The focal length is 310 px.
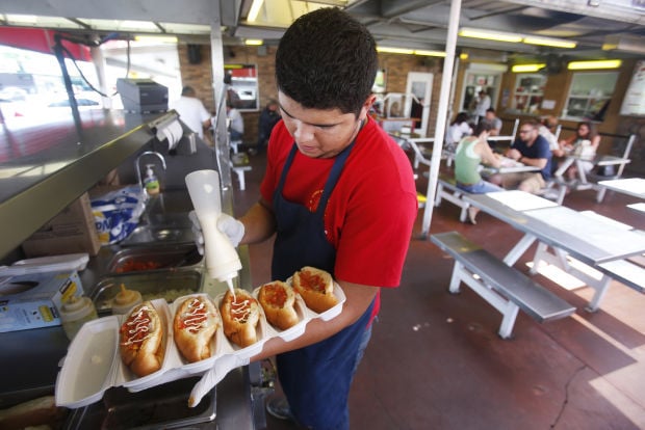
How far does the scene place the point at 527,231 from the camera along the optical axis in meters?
2.65

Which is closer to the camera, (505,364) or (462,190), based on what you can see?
(505,364)

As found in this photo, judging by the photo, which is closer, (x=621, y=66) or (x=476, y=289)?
(x=476, y=289)

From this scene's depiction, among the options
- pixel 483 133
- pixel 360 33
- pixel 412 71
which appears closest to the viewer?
pixel 360 33

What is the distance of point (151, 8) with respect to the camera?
6.30ft

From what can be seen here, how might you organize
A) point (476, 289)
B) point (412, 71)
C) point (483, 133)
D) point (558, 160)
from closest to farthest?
1. point (476, 289)
2. point (483, 133)
3. point (558, 160)
4. point (412, 71)

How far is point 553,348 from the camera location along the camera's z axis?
8.64 ft

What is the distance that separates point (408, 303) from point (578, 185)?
4522mm

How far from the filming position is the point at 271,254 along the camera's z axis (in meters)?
3.91

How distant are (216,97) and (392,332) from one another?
8.26 ft

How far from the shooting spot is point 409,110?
11656mm

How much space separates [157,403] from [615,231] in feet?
11.5

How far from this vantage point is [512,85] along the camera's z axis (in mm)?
11828

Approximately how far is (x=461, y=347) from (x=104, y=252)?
9.06 feet

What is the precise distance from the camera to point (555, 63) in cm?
938

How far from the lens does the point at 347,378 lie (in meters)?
1.40

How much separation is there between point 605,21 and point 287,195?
22.1 ft

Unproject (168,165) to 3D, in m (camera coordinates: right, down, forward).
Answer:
(-1.48, -0.47, 2.96)

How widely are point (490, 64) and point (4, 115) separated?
13.9 meters

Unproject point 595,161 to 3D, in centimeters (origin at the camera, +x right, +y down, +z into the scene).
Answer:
(524, -103, 594)

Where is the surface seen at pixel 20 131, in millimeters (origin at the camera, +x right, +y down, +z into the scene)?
(-988, -274, 1013)

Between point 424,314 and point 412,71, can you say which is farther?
point 412,71

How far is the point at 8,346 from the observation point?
46.6 inches
